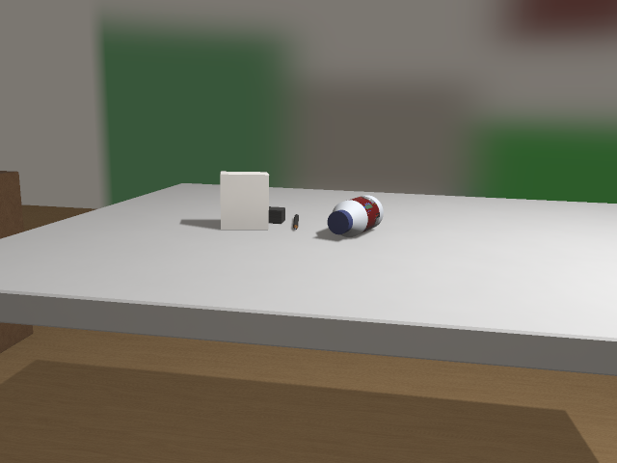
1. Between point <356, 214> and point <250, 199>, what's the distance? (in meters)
0.148
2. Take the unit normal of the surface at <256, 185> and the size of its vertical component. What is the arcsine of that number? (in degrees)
0
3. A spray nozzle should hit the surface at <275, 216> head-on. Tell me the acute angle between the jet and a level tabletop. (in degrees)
0
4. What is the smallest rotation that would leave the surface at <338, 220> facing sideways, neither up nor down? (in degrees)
0
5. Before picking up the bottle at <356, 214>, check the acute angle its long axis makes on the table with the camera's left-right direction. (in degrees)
62
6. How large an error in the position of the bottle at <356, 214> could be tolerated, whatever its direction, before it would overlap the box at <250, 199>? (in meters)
0.087
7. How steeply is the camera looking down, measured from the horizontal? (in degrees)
12
